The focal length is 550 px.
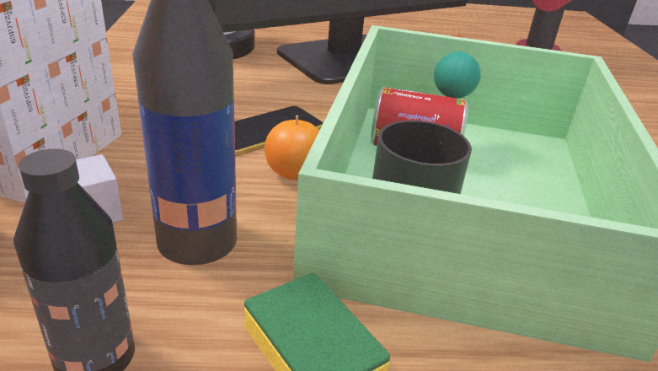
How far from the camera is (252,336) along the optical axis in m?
0.429

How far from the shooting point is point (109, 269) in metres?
0.350

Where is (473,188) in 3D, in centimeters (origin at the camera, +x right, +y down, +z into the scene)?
(16.8, 0.4, 63.9)

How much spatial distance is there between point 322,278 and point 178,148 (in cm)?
16.2

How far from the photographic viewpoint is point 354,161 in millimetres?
670

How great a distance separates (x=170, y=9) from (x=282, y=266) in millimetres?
241

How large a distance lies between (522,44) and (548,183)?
43.9 centimetres

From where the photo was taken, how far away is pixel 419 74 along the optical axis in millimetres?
759

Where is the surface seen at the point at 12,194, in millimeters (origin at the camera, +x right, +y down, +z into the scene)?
(-322, 9, 554)

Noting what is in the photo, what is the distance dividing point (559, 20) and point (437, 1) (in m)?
0.214

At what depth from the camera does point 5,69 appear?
492 millimetres

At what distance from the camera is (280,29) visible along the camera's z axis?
42.72 inches

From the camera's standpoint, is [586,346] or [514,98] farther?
[514,98]

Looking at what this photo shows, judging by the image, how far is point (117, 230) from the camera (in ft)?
1.741

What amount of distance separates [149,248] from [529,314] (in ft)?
1.121

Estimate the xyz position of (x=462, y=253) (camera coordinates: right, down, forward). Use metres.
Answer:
(0.104, 0.053, 0.425)

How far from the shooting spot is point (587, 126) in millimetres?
677

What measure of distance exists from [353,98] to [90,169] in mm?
275

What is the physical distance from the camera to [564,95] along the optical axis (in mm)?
734
